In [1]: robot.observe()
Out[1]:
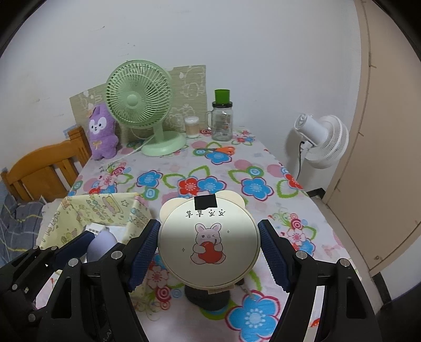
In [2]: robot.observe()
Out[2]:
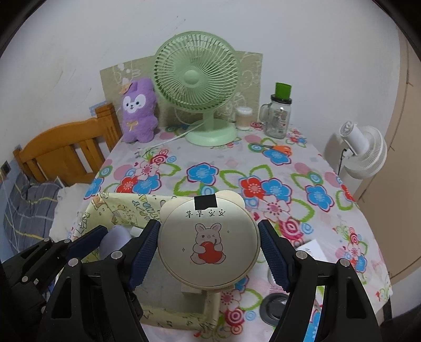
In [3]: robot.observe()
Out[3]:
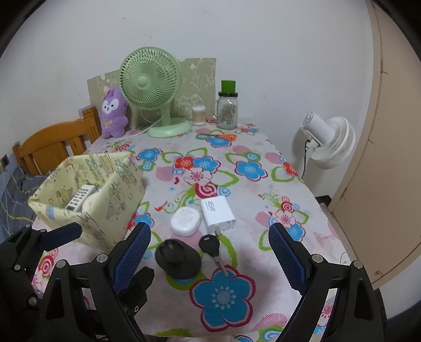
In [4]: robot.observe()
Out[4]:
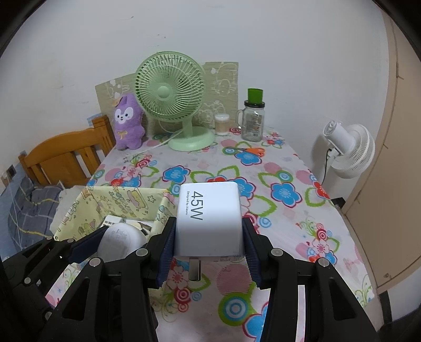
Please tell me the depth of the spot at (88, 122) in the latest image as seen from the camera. It's roughly 57.0 centimetres from the lens.
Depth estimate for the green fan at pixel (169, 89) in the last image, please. I'd estimate 35.8 centimetres.
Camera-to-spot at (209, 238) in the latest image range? It's about 9.8 centimetres away.
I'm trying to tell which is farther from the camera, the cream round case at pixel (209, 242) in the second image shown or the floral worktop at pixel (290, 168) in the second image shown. The floral worktop is the farther one.
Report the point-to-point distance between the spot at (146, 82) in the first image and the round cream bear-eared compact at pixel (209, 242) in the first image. The distance is about 41.2 centimetres.
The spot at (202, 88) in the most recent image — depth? I'd say 37.4 centimetres.
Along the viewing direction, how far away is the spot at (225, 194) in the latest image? I'd estimate 11.5 centimetres.
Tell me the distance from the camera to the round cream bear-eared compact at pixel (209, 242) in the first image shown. The round cream bear-eared compact at pixel (209, 242) in the first image shown sits about 10.5 centimetres away.
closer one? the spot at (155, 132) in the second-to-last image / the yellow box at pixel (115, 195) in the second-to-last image I'd say the yellow box at pixel (115, 195) in the second-to-last image.
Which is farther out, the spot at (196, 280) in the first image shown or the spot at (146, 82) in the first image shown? I think the spot at (146, 82) in the first image shown.
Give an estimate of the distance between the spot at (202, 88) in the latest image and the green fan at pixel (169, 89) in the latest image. The distance is about 8.7 centimetres.
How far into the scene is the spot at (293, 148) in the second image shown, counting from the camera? About 45.9 centimetres from the camera.
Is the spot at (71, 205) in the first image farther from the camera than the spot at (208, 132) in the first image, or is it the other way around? The spot at (208, 132) in the first image is further away.
